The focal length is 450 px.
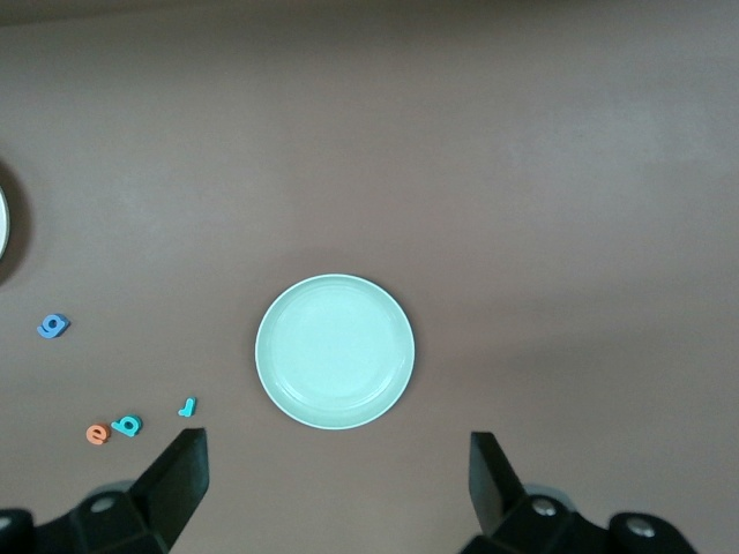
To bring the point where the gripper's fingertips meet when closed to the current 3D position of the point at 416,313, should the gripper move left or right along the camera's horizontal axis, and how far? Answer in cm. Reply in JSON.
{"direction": "right", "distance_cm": 6.8}

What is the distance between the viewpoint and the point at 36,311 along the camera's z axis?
56.4 cm

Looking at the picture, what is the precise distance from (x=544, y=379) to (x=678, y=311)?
0.661 feet

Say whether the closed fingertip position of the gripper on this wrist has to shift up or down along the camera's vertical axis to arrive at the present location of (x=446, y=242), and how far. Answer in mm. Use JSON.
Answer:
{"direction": "up", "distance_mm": 106}

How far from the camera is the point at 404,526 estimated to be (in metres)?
0.61

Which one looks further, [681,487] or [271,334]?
[681,487]

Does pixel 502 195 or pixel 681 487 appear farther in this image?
pixel 681 487

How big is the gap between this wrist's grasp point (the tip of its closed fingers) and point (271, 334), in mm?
419

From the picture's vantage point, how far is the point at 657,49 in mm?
558

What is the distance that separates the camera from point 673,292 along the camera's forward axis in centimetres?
59.0

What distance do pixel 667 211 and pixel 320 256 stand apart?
457mm

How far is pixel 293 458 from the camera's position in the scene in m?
0.59

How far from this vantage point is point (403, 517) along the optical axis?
608mm

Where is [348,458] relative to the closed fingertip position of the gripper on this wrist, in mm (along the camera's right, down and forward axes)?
(-22, 182, 433)

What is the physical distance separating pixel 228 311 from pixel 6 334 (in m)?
0.28

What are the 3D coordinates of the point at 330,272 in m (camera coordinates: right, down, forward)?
(-0.053, -0.007, 0.572)

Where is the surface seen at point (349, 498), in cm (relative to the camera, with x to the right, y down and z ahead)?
(-3.1, 29.7, 60.2)

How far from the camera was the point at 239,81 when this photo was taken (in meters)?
0.55

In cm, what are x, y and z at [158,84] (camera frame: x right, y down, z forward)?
(-26.1, -23.7, 54.2)

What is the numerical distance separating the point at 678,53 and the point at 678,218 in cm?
20.8

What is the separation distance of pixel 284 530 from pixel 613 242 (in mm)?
585

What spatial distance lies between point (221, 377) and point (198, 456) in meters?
0.47

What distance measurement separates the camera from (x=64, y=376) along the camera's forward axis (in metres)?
0.57

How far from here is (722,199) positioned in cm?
58.0

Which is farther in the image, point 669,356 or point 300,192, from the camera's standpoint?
point 669,356
